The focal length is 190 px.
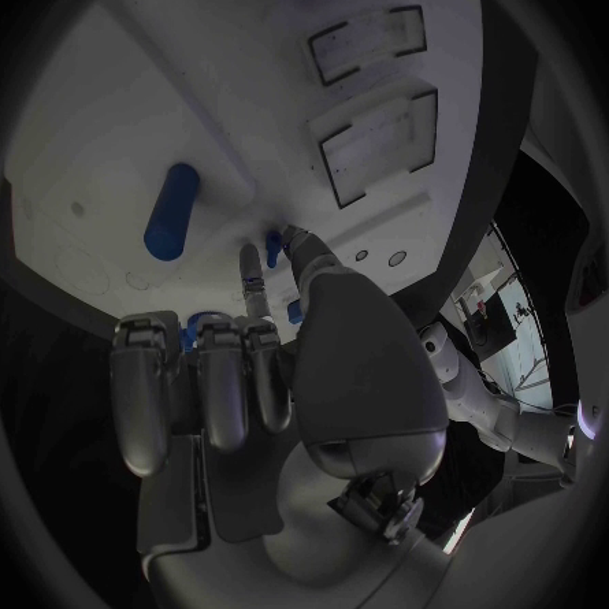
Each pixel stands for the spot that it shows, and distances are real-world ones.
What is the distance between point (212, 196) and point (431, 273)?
0.306 meters

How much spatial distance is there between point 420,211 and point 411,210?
1.2 cm

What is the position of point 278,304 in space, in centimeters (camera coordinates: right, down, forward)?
(-2.9, 0.0, 20.3)

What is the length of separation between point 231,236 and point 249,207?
0.079 feet

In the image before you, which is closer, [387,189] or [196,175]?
[196,175]

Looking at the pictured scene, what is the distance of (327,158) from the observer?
97mm

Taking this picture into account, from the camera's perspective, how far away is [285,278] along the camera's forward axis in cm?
16.8

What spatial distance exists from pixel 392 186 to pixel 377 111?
6.2cm

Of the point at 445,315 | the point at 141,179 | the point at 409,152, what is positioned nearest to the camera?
the point at 141,179

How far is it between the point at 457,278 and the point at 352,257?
0.325m

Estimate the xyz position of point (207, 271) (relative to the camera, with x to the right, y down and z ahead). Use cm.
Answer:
(-8.3, -2.2, 14.3)

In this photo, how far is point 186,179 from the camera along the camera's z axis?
0.065 m

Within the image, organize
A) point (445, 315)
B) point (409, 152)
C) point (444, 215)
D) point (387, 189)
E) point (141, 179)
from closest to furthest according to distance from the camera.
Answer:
point (141, 179), point (409, 152), point (387, 189), point (444, 215), point (445, 315)

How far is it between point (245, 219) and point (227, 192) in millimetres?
31

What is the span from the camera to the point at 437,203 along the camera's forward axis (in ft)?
0.456

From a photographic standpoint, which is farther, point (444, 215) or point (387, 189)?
point (444, 215)

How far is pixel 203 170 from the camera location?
2.81 inches

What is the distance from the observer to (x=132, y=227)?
7.7cm

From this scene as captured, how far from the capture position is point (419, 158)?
0.280 feet

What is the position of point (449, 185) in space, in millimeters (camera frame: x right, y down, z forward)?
(133, -85, 124)

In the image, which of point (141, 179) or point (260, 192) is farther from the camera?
point (260, 192)

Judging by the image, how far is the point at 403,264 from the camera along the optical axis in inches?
7.85

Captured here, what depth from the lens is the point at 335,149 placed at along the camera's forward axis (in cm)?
9.4
